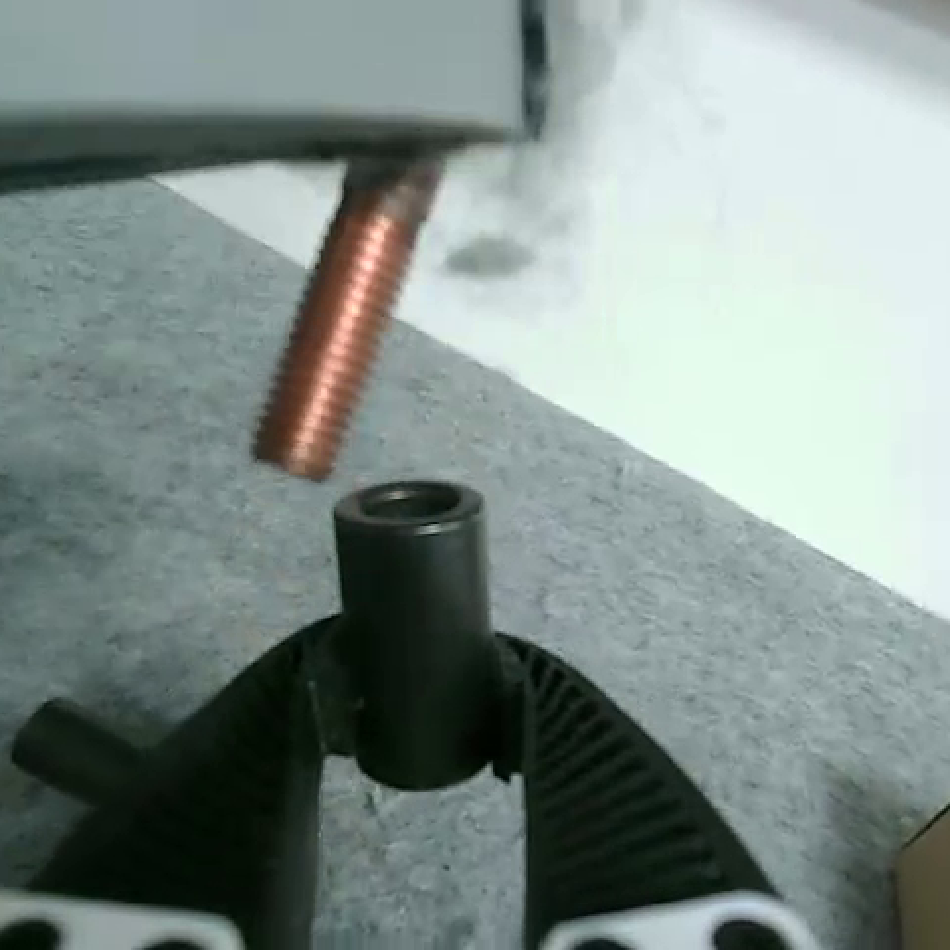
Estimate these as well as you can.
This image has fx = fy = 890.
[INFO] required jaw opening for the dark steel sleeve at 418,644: 2cm.
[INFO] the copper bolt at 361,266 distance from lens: 9cm.
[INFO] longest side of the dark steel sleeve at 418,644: 4cm.
